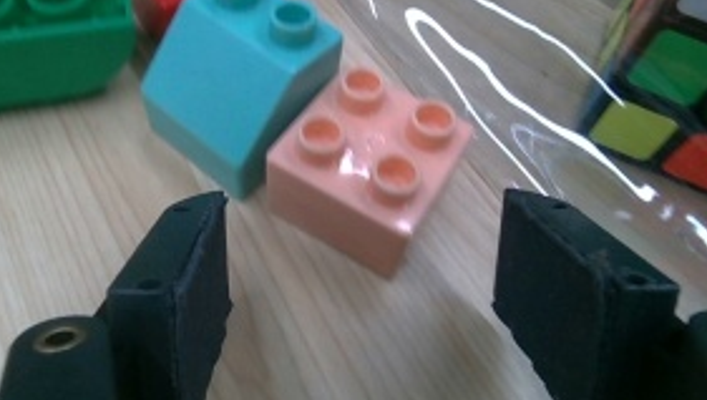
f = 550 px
viewer distance to the pink brick @ (371, 162) (inches): 4.2
distance from the pink brick @ (371, 162) to point (668, 64) (inches): 2.6
point (625, 182) distance from lens (inches): 5.4
point (388, 285) → point (3, 220) length (inches): 3.2
